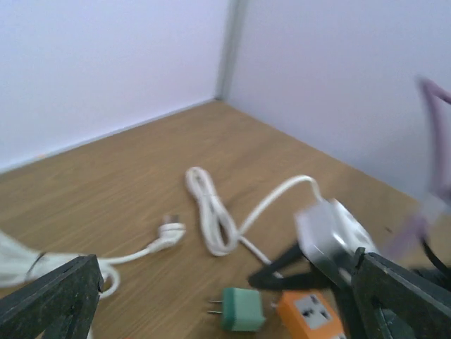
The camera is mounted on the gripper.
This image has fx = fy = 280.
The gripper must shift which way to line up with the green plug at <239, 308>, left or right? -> To line up with the green plug at <239, 308>, the gripper must shift right.
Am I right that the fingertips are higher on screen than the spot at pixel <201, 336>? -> Yes.
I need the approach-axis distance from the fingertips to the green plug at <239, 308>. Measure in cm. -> The gripper's remaining advance to be level with the green plug at <239, 308> is 14.1 cm.
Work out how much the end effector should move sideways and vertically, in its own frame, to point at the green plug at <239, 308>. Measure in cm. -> In the end effector's frame, pointing the fingers straight at the green plug at <239, 308> calls for a shift of 1.7 cm right and 19.9 cm down.
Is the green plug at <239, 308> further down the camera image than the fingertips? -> Yes.
